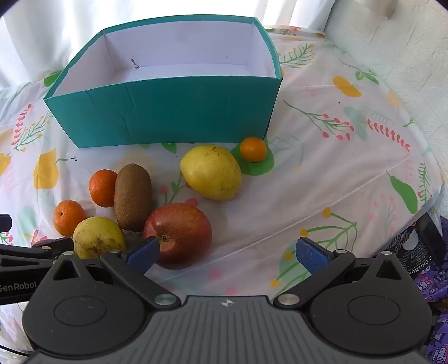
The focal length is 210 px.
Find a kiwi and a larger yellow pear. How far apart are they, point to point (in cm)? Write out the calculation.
Kiwi: at (133, 196), depth ≈ 19.6 cm
Larger yellow pear: at (211, 176), depth ≈ 19.9 cm
Gap in the image plane ≈ 8.2 cm
Depth gap = 19.9 − 19.6 = 0.3 cm
Total distance = √(gap in the image plane² + depth gap²) = √(8.2² + 0.3²) = 8.2 cm
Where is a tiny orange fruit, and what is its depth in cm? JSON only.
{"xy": [253, 149], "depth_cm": 24.6}
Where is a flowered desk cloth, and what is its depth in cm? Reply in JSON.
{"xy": [322, 196], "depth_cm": 25.2}
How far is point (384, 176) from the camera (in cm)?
27.6
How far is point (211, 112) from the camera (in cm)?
21.9
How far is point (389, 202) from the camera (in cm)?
25.6
